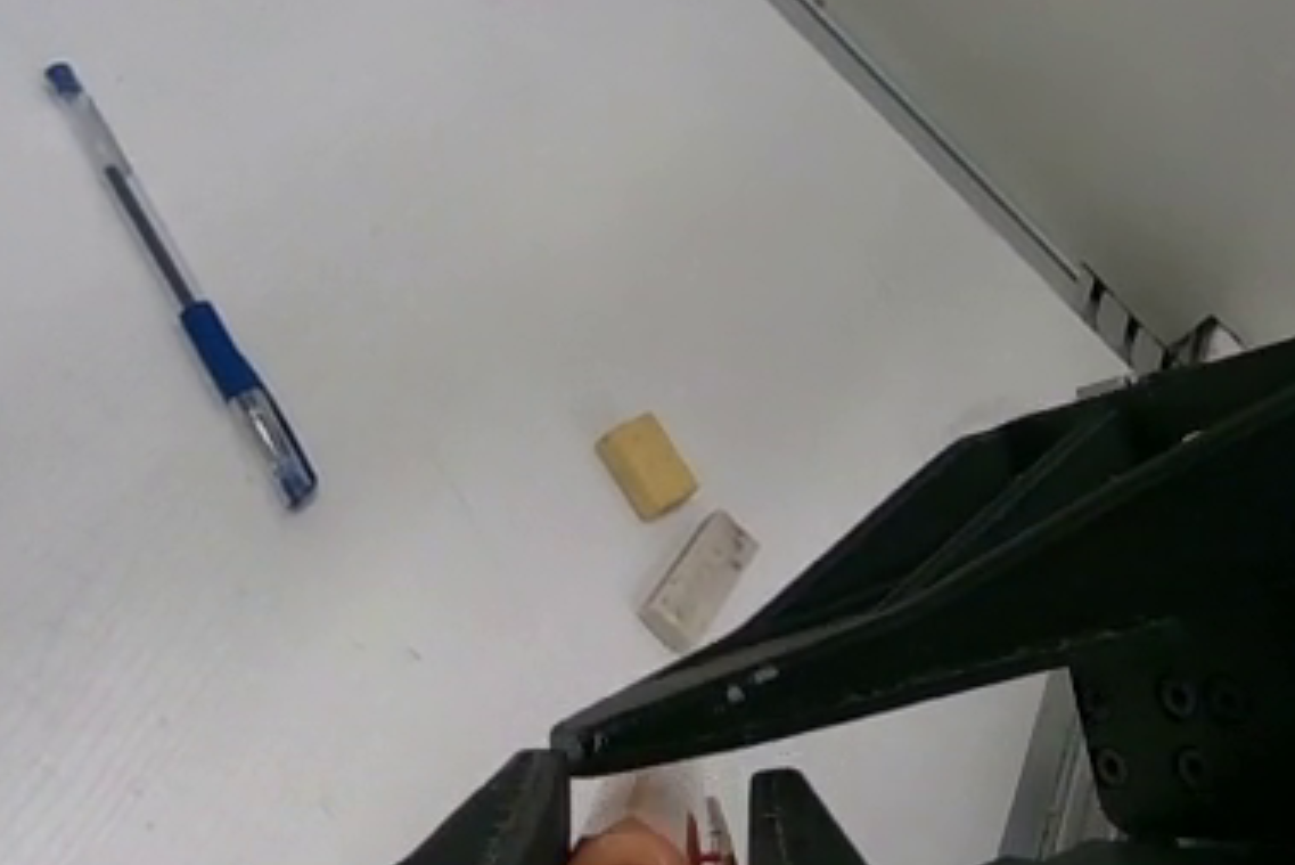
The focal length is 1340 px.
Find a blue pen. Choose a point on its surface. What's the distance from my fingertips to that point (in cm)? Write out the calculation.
Where the fingertips would meet: at (654, 789), depth: about 14.9 cm
Blue pen: at (227, 367), depth: about 38.0 cm
Forward = object depth - fingertip depth = 38.0 - 14.9 = 23.1 cm
Right of the fingertips: about -13.1 cm
Down from the fingertips: about -9.4 cm
Total distance = sqrt(forward^2 + right^2 + down^2) = sqrt(23.1^2 + (-13.1)^2 + (-9.4)^2) = 28.2 cm
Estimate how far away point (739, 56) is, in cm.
59.4
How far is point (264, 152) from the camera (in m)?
0.424
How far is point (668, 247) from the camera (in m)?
0.518
